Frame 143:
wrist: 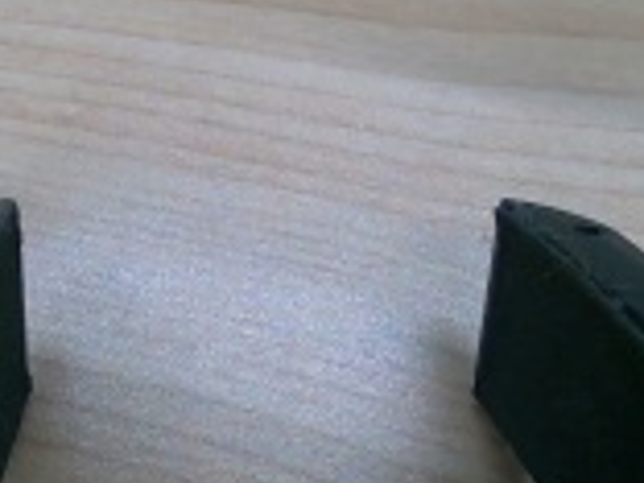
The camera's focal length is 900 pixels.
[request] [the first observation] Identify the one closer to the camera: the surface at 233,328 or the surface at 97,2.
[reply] the surface at 233,328
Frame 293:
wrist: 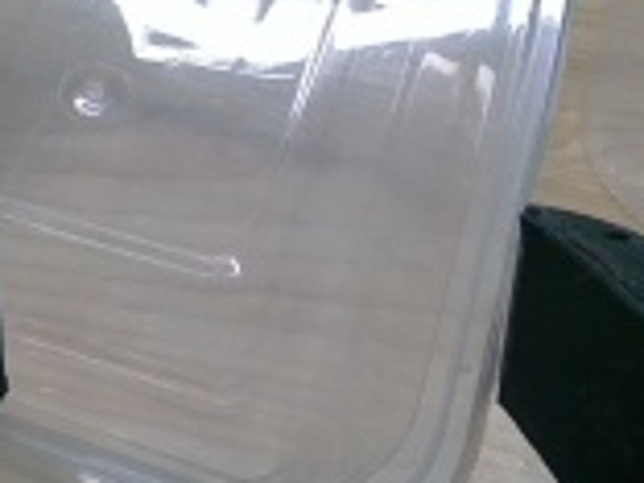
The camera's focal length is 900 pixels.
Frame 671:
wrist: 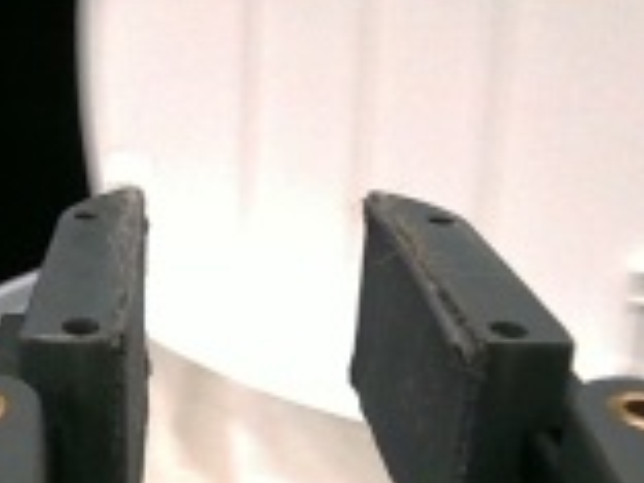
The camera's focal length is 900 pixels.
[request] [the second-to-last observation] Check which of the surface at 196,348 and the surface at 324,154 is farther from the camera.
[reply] the surface at 324,154
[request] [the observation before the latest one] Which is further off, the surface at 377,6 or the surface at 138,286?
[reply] the surface at 377,6
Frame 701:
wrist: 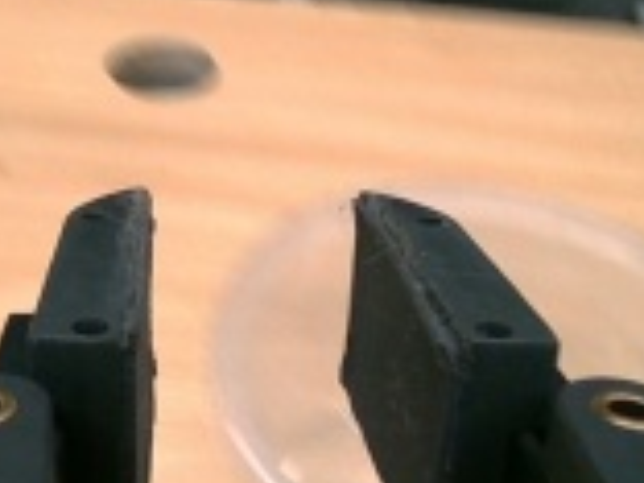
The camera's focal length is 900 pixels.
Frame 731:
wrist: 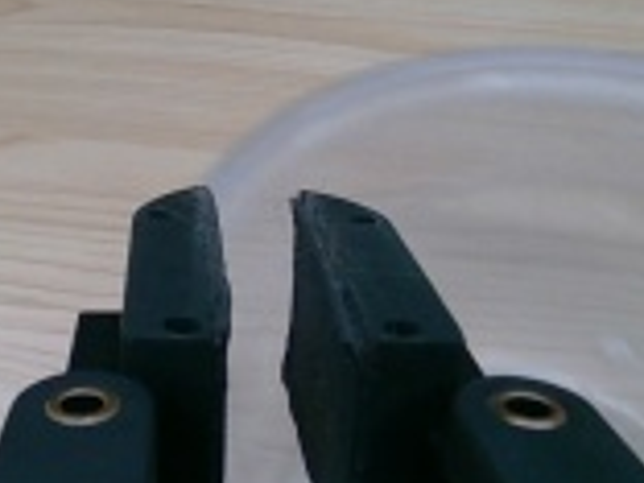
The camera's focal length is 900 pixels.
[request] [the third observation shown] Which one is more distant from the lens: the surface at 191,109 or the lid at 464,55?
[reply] the surface at 191,109
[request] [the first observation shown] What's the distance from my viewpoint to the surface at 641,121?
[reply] about 0.135 meters
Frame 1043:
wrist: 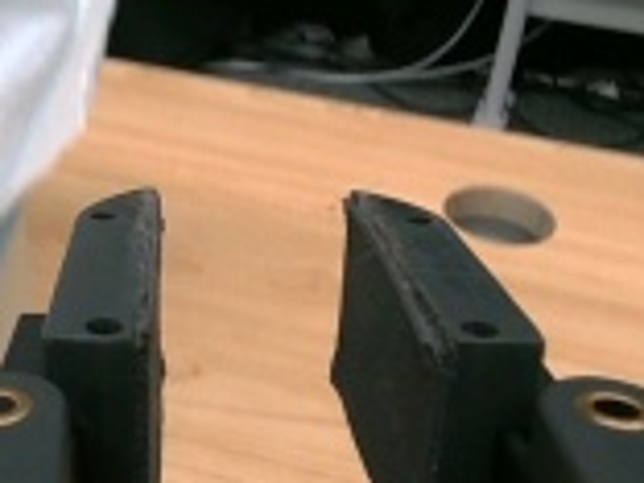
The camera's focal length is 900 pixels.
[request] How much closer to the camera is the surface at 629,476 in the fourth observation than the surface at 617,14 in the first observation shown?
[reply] 0.077 meters
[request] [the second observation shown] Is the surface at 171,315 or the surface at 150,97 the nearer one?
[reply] the surface at 171,315
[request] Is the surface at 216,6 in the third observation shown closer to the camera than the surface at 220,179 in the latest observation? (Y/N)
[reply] Y
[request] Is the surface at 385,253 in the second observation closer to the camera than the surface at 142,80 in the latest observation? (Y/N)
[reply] Y
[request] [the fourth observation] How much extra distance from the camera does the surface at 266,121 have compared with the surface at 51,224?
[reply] about 0.066 meters
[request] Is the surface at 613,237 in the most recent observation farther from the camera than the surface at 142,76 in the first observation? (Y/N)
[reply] Y
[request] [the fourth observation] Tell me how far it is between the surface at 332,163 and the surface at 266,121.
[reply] about 0.038 meters
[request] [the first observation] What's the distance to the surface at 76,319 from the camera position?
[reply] about 0.109 meters
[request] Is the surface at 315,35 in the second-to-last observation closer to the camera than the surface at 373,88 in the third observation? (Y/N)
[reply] N
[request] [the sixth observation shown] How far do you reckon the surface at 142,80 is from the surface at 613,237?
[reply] about 0.266 meters
